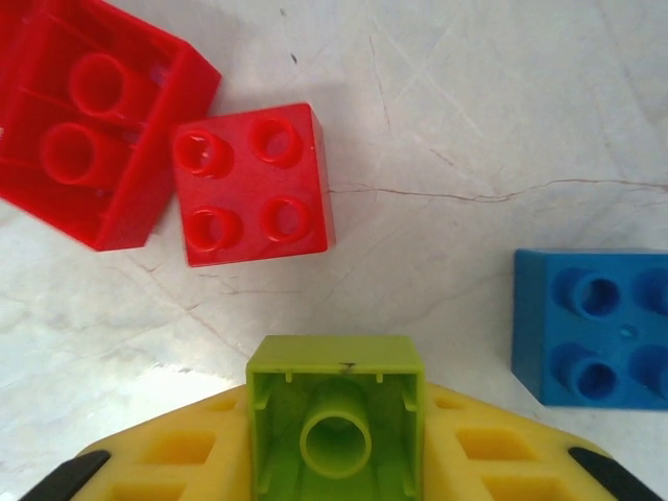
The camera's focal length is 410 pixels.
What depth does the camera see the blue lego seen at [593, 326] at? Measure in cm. Approx. 8.0 cm.
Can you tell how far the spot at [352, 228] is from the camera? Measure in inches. Approx. 4.1 in.
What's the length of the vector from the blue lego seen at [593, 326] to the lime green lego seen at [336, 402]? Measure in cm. Approx. 5.3 cm.
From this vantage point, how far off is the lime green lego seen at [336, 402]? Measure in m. Approx. 0.075 m.
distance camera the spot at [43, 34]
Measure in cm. Approx. 8.5 cm.
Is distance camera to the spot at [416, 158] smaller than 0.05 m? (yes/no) No.
